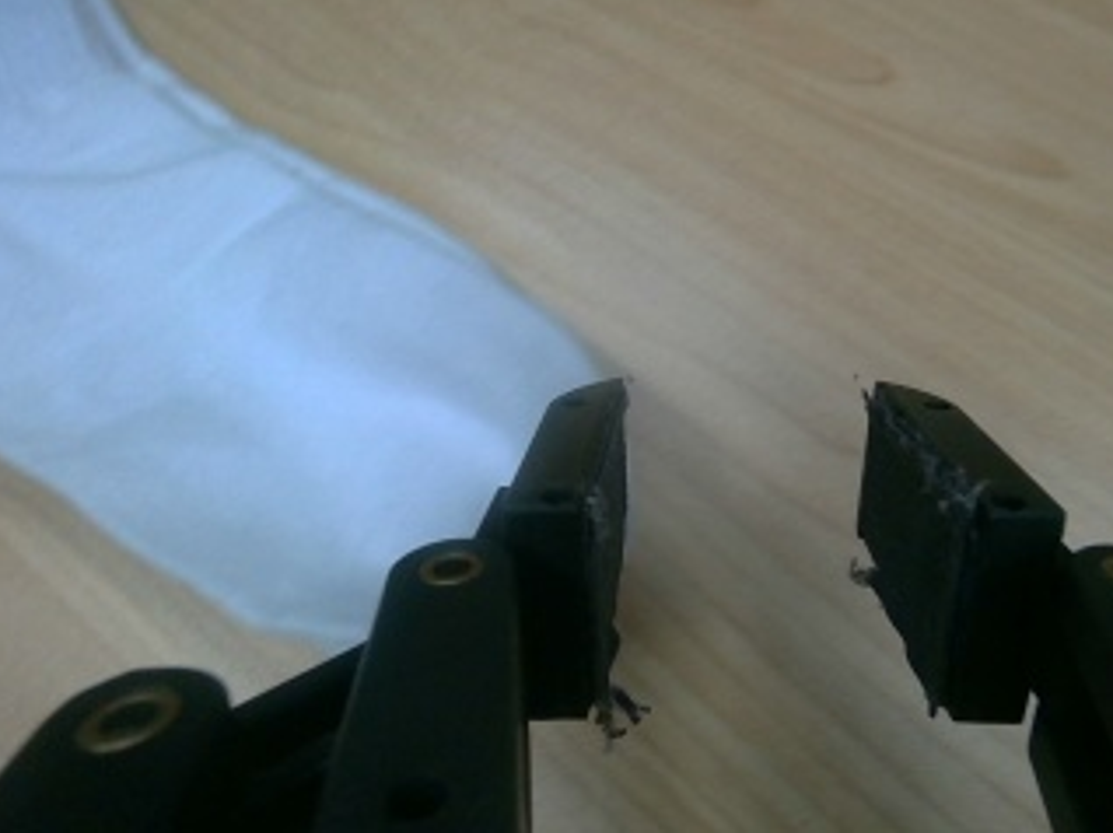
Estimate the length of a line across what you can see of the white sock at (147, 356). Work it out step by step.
Physical size ≈ 9.0 cm
Edge pixels: (57, 488), (289, 151)
Size in the image = √((289 - 57)² + (488 - 151)²) = 409 px
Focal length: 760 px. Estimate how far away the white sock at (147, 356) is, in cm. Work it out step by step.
Depth = focal length · physical size / size in the image = 760 · 9.0 / 409 = 16.7 cm
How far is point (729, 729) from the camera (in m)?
0.139
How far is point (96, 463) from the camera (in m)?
0.152
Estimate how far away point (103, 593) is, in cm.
14.5
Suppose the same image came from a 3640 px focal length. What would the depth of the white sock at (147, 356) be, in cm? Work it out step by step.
Depth = focal length · physical size / size in the image = 3640 · 9.0 / 409 = 80.1 cm
